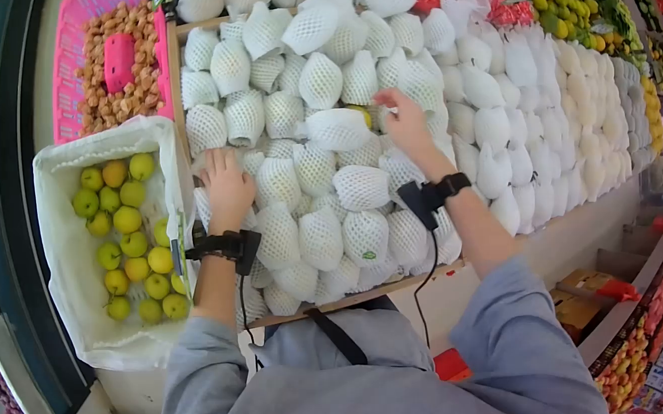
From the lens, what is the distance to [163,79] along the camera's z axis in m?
0.490

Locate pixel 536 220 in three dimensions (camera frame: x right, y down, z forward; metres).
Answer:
(0.569, 0.042, 0.712)

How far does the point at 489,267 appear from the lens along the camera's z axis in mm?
362

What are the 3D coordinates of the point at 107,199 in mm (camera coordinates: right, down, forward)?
(-496, -12, 554)

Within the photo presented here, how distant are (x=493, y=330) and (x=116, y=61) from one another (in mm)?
814

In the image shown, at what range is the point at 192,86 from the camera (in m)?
0.489

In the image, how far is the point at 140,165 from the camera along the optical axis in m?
0.569

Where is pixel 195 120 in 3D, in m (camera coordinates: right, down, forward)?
(-0.238, -0.154, 0.492)

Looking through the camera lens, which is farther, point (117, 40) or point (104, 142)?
point (117, 40)

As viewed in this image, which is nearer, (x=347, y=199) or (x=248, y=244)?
(x=248, y=244)

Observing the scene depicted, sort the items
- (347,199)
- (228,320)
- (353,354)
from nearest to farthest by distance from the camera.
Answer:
1. (228,320)
2. (353,354)
3. (347,199)

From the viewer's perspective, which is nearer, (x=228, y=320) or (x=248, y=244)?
(x=228, y=320)

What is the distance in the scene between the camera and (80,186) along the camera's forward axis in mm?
526

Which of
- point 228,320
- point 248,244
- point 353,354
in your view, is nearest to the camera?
point 228,320

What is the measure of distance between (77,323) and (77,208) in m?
0.249

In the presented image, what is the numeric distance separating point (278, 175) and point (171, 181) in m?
0.182

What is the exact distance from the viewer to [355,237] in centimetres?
50.6

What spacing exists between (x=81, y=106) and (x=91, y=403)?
131.9 centimetres

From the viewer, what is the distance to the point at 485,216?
36.6 centimetres

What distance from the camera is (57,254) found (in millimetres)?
403

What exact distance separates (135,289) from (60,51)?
0.600m

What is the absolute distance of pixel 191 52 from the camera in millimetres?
486

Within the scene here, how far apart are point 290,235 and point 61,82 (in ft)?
1.925
